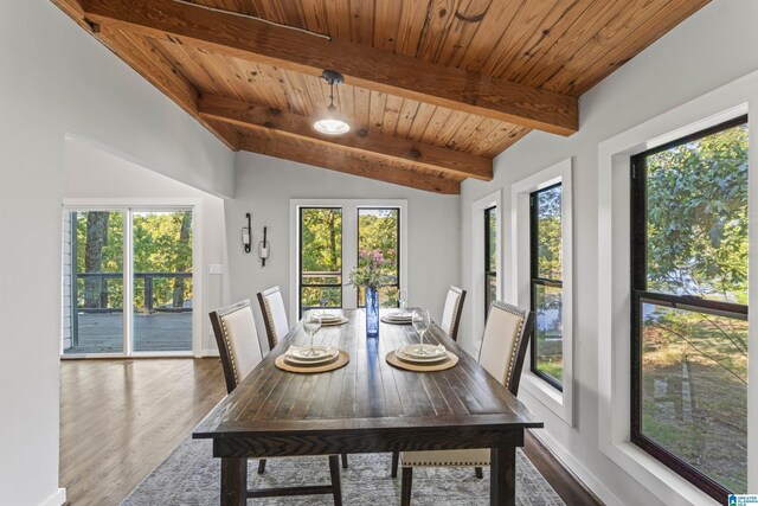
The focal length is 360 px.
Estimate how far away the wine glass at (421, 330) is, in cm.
198.6
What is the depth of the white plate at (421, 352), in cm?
186.4
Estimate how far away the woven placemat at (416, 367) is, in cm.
174.7
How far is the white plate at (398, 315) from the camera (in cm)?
290.4
